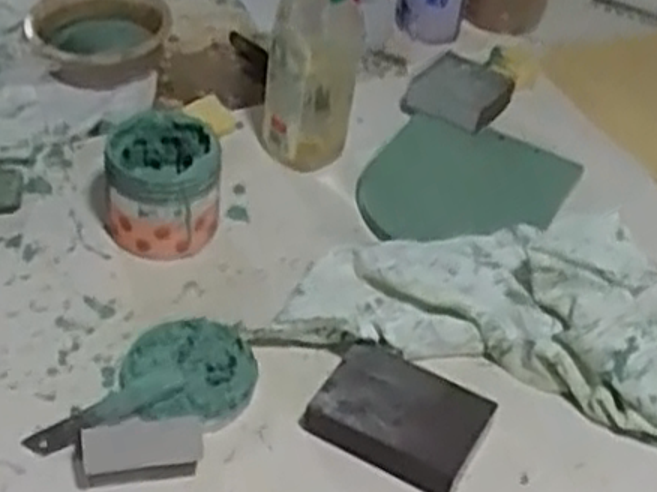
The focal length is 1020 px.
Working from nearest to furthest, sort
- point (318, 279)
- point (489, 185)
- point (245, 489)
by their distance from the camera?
point (245, 489) → point (318, 279) → point (489, 185)

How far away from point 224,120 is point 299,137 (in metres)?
0.063

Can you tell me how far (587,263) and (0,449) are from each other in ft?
1.276

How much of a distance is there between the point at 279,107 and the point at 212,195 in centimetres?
11.2

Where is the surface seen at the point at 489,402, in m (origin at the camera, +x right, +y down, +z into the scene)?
(0.100, 0.098, 0.635)

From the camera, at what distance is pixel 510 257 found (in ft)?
2.459

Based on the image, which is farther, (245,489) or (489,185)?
(489,185)

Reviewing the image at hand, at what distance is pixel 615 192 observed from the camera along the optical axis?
839 mm

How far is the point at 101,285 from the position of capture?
691 mm

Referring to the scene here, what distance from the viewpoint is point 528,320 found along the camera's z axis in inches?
26.98

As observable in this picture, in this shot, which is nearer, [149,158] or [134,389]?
[134,389]

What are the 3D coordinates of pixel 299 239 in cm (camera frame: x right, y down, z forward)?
(-2.2, -0.5, 77.5)

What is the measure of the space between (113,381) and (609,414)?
31.7cm

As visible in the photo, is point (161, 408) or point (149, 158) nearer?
point (161, 408)

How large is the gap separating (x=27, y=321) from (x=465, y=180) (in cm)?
36.9

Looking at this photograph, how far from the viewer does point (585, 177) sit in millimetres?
848

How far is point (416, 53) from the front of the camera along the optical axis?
3.368ft

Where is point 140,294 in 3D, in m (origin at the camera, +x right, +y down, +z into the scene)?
(-0.129, 0.033, 0.693)

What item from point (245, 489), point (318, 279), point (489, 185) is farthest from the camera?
point (489, 185)

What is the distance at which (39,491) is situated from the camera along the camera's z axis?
1.891ft

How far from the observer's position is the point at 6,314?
2.173ft

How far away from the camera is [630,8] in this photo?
3.731 feet

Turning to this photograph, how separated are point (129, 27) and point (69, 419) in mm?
461
